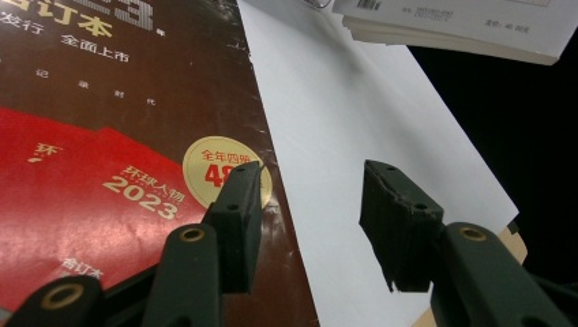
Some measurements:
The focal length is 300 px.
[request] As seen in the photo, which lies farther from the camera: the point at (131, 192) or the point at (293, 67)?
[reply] The point at (293, 67)
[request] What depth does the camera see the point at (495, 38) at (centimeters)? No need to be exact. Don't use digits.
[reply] Twenty-two centimetres
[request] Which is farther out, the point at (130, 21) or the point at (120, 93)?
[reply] The point at (130, 21)
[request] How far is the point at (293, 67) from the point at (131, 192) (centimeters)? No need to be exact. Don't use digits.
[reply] Eighteen centimetres
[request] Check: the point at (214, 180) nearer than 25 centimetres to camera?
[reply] Yep
